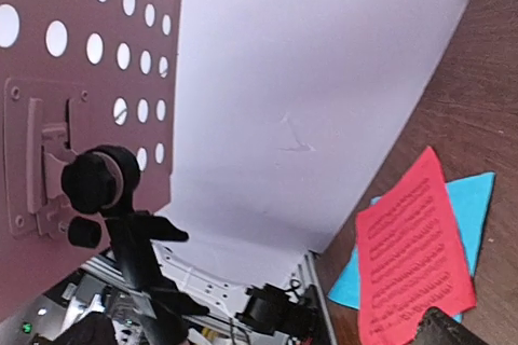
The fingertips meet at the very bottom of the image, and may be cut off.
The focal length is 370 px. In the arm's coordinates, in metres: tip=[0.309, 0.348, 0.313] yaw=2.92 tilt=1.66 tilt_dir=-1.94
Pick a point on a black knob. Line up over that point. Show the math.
Black knob: at (87, 182)
Spot straight below the gripper: below the picture
Offset right in the picture ≈ -0.030 m
Offset up in the picture ≈ 0.078 m
Picture right, in the arm's axes = (cos(yaw), sin(yaw)) = (cos(2.92), sin(2.92)) = (-0.976, 0.220)
Picture up, in the arm's axes = (-sin(yaw), cos(yaw)) = (-0.220, -0.976)
Move = offset right × picture right + offset up × picture up = -0.030 × (-0.976, 0.220) + 0.078 × (-0.220, -0.976) = (0.012, -0.083) m
New position = tip + move = (0.309, 0.348) + (0.012, -0.083) = (0.321, 0.265) m
Length of the move = √(0.012² + (-0.083)²) = 0.084 m
Lined up before moving (within 0.02 m)? 0.084 ≥ 0.02, so no
